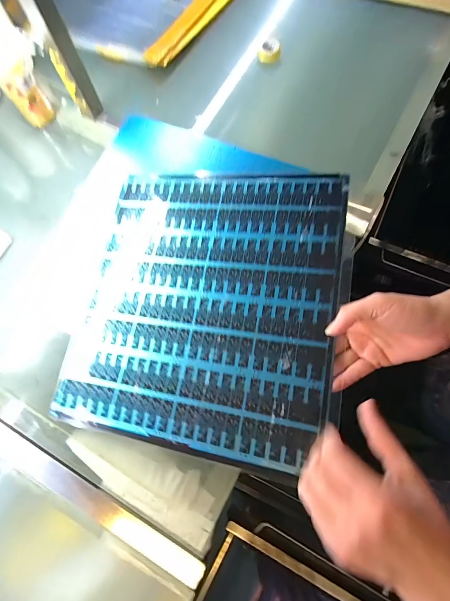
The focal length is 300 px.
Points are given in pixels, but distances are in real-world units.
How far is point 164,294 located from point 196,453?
0.20m

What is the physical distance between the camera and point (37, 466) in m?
0.37

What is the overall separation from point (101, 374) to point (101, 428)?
6.7 cm

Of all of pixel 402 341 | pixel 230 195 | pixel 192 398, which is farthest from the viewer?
pixel 230 195

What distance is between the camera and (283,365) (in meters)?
0.34

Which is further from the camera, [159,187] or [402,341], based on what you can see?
[159,187]

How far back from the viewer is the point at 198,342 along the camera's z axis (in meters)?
0.37

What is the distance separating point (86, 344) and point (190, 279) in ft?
0.56

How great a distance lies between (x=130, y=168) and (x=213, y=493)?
1.641 ft

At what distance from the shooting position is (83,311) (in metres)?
0.43

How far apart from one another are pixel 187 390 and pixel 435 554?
25.4 centimetres

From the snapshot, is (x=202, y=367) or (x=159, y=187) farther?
(x=159, y=187)

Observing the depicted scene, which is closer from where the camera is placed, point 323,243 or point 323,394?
point 323,394

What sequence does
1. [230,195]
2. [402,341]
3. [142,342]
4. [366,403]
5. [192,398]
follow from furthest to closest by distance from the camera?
[230,195] > [142,342] > [192,398] > [402,341] > [366,403]

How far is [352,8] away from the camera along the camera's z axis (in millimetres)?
656

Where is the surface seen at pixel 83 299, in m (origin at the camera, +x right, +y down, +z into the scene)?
(-0.207, -0.001, 0.433)

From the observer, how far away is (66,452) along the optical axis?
0.38 m

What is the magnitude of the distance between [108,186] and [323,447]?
48.1 cm

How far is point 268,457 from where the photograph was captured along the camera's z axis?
1.011 ft

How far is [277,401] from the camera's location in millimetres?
328

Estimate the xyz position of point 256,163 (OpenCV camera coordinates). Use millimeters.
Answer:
(51, -225, 505)

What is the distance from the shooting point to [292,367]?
1.098 ft

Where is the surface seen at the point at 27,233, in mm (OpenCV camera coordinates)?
(-315, -106, 475)
